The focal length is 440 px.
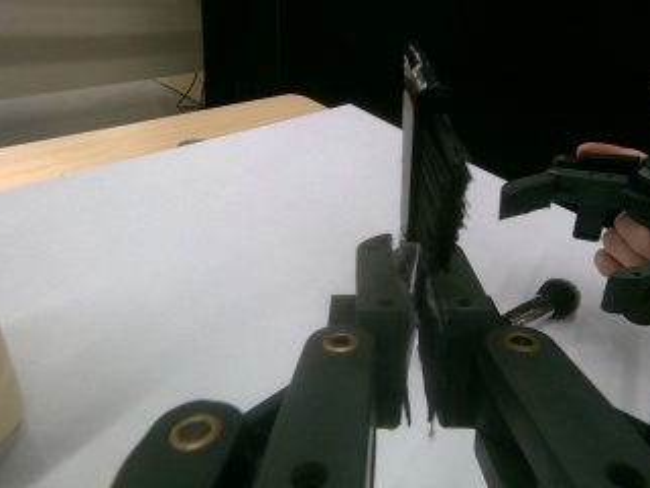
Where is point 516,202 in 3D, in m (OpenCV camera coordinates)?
(0.129, -0.028, 0.284)

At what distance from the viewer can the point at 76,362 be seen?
9.84 inches

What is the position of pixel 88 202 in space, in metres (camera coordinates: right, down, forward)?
(-0.183, -0.033, 0.360)

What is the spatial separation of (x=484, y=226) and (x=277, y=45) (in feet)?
3.92

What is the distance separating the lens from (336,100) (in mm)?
1336

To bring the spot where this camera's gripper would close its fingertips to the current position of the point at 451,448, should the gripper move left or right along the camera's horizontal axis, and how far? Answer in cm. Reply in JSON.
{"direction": "right", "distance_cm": 5.3}

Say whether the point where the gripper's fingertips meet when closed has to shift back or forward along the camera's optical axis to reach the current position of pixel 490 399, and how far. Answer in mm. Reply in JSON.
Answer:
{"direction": "back", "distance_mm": 42}

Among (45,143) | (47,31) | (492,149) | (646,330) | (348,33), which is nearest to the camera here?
(646,330)

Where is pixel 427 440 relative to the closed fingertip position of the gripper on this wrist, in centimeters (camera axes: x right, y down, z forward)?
(3.9, 10.4, 13.4)

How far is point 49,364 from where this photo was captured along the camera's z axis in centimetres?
24.7

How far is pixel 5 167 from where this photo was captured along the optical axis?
0.41 m

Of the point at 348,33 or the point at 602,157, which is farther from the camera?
the point at 348,33

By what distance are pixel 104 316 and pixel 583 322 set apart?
35.8 cm

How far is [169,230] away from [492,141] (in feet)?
2.89

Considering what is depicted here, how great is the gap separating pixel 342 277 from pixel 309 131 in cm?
26.4

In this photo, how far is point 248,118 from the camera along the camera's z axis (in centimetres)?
58.8

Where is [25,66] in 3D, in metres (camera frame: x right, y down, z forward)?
(-0.851, -0.508, 1.333)

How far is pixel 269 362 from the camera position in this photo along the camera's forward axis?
0.27m

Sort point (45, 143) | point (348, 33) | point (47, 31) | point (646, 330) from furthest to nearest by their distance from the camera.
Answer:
point (47, 31), point (348, 33), point (45, 143), point (646, 330)

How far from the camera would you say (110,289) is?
11.60 inches

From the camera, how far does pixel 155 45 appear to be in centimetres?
160.5

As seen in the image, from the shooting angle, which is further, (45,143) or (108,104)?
(108,104)

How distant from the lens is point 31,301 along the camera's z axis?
277 millimetres

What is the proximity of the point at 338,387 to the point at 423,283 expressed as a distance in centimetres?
3.4

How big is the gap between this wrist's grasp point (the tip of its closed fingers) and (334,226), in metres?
0.29

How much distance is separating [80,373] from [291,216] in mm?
203

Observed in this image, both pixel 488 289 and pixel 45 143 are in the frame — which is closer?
pixel 488 289
